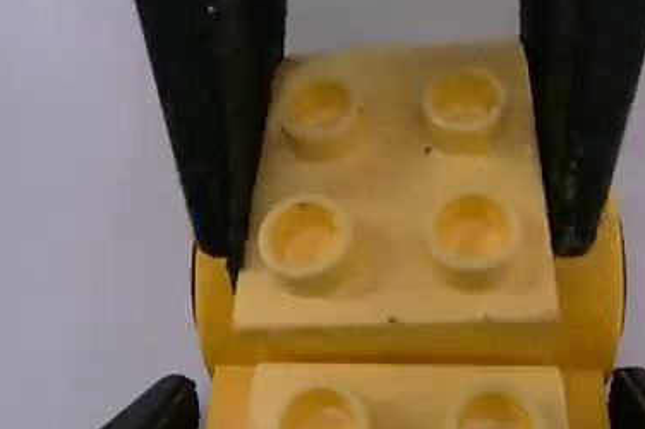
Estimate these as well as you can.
| the assembly located at (x=397, y=338) offset above or below gripper aim (wrist camera) | 2.9 cm up |
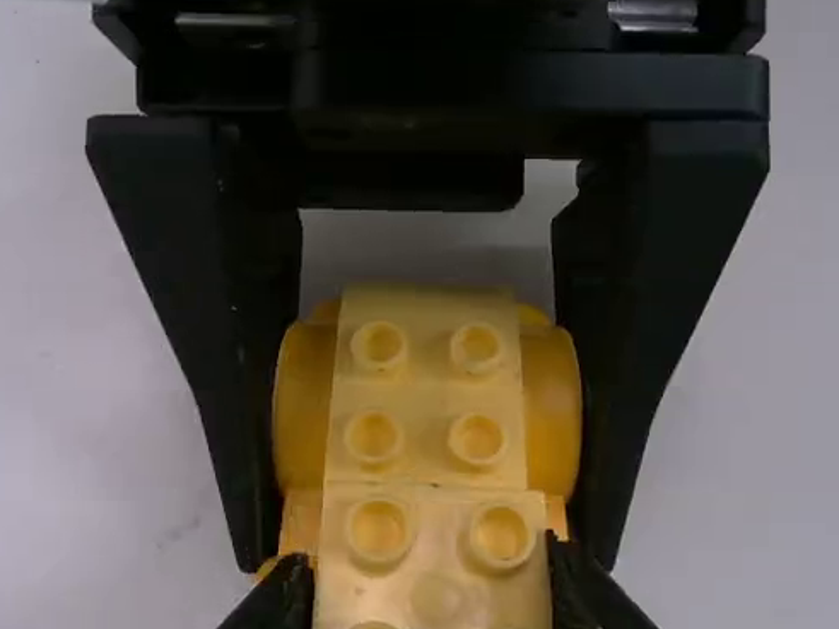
| the yellow assembly located at (x=433, y=493) offset above or below gripper aim (wrist camera) | 1.3 cm up |
